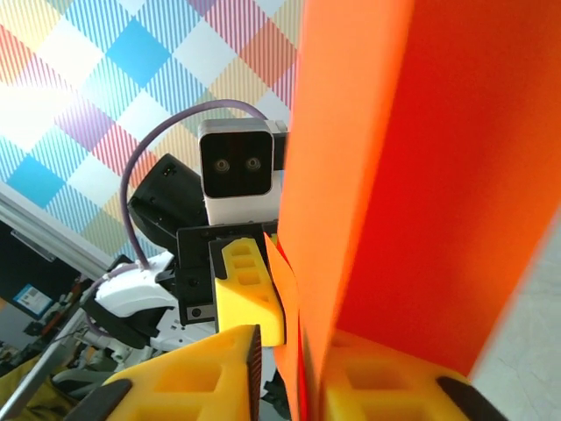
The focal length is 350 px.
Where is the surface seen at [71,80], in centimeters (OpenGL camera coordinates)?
(-38.7, 24.8, -64.4)

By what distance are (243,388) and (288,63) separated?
0.679 meters

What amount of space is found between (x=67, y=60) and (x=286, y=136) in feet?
2.079

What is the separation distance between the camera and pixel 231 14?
0.622 m

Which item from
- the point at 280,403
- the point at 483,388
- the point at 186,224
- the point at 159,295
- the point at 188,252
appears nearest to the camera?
the point at 188,252

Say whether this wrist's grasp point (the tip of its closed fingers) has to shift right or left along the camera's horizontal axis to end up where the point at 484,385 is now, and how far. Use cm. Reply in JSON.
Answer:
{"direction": "right", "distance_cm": 27.1}

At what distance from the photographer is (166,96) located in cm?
66.5

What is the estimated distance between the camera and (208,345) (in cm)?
7.6

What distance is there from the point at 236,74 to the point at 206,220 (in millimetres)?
469

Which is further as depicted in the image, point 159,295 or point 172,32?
point 172,32

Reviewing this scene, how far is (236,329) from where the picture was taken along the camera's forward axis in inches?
3.36

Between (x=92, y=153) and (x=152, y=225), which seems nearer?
(x=152, y=225)

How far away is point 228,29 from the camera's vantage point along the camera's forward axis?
2.068 feet

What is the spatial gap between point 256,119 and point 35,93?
0.655 metres

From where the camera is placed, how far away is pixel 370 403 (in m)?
0.056

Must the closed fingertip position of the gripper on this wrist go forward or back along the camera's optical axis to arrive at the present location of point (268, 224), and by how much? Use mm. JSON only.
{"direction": "forward", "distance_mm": 116}

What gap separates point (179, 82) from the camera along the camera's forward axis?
657mm

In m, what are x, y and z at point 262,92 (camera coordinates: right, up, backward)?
(-0.027, 0.234, -0.677)

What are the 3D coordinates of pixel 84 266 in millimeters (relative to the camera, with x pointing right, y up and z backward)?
(-436, -124, -778)

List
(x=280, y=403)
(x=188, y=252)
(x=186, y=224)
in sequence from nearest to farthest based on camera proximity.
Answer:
(x=188, y=252) < (x=186, y=224) < (x=280, y=403)

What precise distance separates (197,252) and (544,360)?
0.458m

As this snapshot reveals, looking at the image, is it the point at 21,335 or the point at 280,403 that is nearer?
the point at 280,403

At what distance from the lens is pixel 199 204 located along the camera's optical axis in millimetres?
276

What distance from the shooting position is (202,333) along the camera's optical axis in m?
0.534

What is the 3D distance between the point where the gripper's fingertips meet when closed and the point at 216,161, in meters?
0.128

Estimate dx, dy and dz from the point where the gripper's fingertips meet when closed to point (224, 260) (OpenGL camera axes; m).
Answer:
(-0.027, 0.010, -0.080)

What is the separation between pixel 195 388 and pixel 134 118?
0.696 metres
